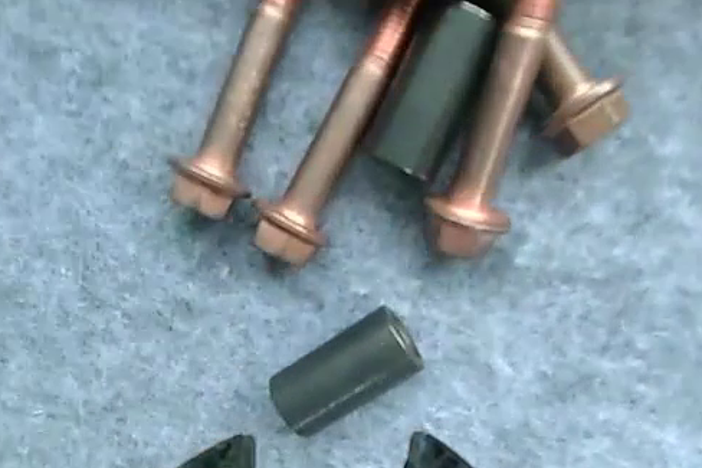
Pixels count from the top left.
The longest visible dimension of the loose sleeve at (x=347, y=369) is 3.6 centimeters.
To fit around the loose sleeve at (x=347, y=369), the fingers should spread 1.7 centimeters.
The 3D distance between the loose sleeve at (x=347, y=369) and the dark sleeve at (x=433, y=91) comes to 6.2 centimeters.
